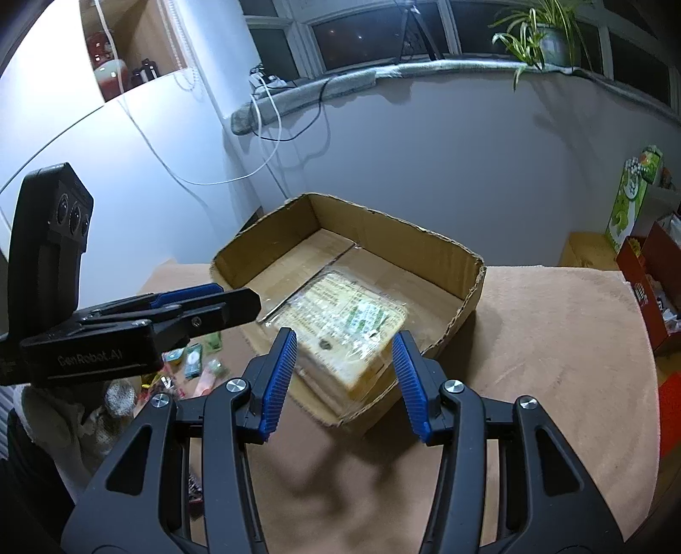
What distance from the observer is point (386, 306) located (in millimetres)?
202

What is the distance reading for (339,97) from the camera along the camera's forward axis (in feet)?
1.663

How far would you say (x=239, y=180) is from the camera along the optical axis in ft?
2.376

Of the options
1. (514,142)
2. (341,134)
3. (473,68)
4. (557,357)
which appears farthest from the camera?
(341,134)

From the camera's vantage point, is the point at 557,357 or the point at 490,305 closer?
the point at 557,357

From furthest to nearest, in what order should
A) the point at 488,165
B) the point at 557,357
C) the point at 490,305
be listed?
the point at 488,165 → the point at 490,305 → the point at 557,357

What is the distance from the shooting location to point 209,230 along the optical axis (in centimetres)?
63.3

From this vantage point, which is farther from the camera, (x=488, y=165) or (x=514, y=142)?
(x=488, y=165)

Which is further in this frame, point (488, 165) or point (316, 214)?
point (488, 165)

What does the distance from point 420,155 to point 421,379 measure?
58.3cm

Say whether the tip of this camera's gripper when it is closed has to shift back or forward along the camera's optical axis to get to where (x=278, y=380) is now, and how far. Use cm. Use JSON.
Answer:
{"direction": "back", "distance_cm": 4.5}

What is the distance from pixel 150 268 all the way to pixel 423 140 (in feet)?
2.220

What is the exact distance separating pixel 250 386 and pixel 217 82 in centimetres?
82.3

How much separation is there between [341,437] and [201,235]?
60.6cm

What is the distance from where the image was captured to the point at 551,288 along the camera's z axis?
206 millimetres

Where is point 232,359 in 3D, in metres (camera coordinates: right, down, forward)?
(-0.121, 0.099, 0.256)

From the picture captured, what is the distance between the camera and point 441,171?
56.5cm

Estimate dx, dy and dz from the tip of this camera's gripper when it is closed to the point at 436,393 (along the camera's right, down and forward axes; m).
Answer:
(0.028, 0.002, -0.058)

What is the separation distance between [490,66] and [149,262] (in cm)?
83.4

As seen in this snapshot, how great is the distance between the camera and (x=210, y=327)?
0.114 m

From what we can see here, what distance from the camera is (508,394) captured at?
0.521 feet

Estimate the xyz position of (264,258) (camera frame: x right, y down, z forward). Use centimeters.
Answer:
(-10.5, -1.3, 34.1)

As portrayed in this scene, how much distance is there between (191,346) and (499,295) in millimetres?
355

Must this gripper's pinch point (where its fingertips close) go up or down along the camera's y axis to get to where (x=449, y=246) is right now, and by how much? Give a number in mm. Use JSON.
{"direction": "up", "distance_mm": 55}

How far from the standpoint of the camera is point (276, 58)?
88.2cm

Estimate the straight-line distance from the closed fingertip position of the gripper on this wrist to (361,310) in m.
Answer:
0.073

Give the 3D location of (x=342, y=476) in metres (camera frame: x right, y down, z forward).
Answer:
(0.000, 0.157, 0.152)
